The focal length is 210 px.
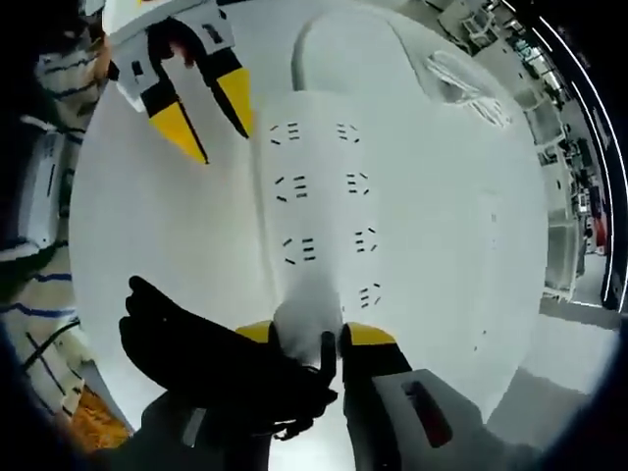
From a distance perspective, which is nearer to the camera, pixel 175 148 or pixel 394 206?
pixel 175 148

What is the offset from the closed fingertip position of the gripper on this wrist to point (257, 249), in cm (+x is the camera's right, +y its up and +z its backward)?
(-5.8, 4.3, -4.4)

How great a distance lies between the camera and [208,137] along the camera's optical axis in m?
0.161

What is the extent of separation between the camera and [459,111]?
0.768ft

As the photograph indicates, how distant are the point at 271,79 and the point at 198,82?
0.082m

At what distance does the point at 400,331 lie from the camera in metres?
0.206

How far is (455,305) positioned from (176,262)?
335mm

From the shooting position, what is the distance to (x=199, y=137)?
0.159 m

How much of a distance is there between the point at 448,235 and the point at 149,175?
13.29 inches

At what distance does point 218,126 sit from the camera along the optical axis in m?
0.162

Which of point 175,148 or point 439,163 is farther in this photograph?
point 439,163

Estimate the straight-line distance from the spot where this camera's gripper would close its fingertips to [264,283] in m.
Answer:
0.071

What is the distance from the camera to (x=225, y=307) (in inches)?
6.47

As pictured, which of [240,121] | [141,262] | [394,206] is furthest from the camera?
[394,206]

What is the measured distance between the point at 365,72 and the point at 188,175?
24.2 centimetres

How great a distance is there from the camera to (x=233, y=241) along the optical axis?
16.7cm

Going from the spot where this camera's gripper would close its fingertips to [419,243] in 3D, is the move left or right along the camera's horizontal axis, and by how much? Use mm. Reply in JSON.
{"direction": "right", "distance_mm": 106}

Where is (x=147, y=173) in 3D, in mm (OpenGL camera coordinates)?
(-157, 59, -145)

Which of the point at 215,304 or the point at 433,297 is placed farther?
the point at 433,297

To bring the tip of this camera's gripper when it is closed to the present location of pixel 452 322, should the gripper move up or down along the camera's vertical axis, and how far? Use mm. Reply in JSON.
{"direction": "down", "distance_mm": 68}

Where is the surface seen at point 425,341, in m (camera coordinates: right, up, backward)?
(0.147, -0.139, -0.217)

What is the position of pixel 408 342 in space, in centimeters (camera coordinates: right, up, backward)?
(11.7, -13.1, -21.0)

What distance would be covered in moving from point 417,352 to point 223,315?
236mm

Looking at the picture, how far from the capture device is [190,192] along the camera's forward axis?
0.157m

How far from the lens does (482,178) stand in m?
0.241

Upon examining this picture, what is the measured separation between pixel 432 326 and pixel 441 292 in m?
0.046

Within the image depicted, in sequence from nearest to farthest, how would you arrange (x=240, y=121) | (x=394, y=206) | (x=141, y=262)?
1. (x=240, y=121)
2. (x=141, y=262)
3. (x=394, y=206)
